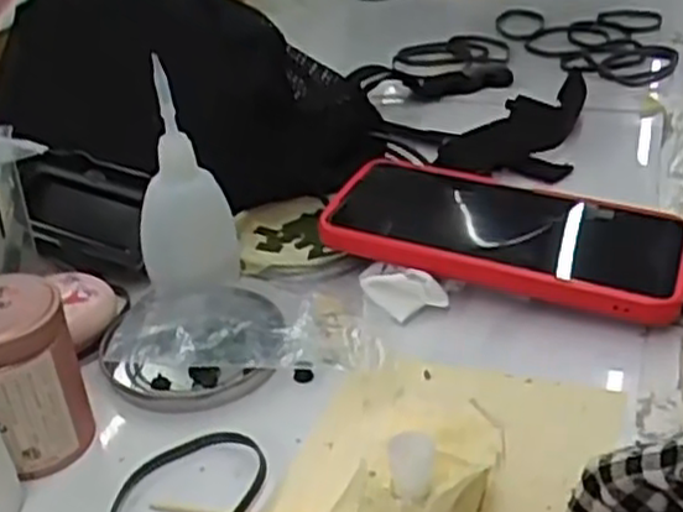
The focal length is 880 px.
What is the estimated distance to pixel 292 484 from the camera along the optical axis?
322 millimetres

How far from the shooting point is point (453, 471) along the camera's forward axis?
0.908ft

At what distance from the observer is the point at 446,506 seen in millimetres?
262

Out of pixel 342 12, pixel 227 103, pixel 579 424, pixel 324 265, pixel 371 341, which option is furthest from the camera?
pixel 342 12

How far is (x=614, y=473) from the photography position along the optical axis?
0.224 m

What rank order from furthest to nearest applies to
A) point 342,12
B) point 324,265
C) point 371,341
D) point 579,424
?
1. point 342,12
2. point 324,265
3. point 371,341
4. point 579,424

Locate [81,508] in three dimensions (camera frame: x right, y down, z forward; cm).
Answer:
(-9.4, 9.2, 31.9)

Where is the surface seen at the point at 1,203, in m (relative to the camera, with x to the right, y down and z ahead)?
(-0.160, -0.025, 0.414)

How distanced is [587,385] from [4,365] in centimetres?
22.3

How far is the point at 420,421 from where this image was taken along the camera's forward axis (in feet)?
0.969

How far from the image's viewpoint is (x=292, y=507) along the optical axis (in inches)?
12.30

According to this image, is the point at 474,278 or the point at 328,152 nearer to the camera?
the point at 474,278

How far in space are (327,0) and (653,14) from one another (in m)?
0.307

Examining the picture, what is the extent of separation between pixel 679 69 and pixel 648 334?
33.6 centimetres

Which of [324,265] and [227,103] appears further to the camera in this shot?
[227,103]

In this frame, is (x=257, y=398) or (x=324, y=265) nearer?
(x=257, y=398)

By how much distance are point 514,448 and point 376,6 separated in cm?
65.3

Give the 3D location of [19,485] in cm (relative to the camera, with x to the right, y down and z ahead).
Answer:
(-11.9, 8.4, 32.4)

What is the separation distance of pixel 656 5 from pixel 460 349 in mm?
509

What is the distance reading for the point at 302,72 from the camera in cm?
51.4

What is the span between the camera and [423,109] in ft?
2.016

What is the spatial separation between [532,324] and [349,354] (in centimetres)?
8.7

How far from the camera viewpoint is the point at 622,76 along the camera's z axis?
63.9 cm
